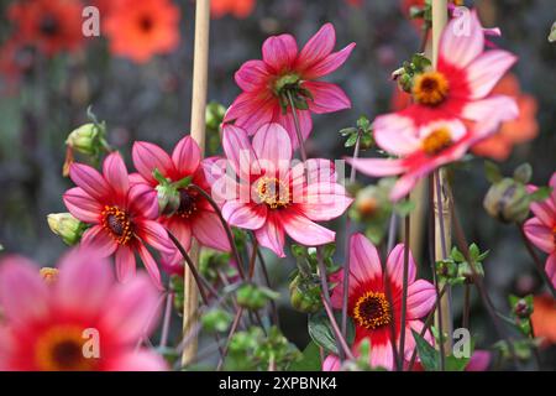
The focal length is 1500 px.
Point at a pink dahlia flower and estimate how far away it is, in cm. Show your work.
Pixel: (277, 189)
Edge pixels: (223, 145), (334, 235)
Apparent span = √((334 - 223)² + (235 - 145)²) = 143 px
Physical span ≈ 8.2 cm
Depth = focal length · physical span / apparent span = 1500 · 8.2 / 143 = 86.0 cm
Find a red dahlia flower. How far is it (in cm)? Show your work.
Pixel: (117, 215)
Edge pixels: (80, 163), (161, 286)
Apparent span = √((161 - 80)² + (286 - 163)²) = 147 px
Physical span ≈ 8.4 cm
Depth = focal length · physical span / apparent span = 1500 · 8.4 / 147 = 85.7 cm
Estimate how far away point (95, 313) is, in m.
0.70
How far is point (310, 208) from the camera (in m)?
0.86
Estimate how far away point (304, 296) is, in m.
0.84
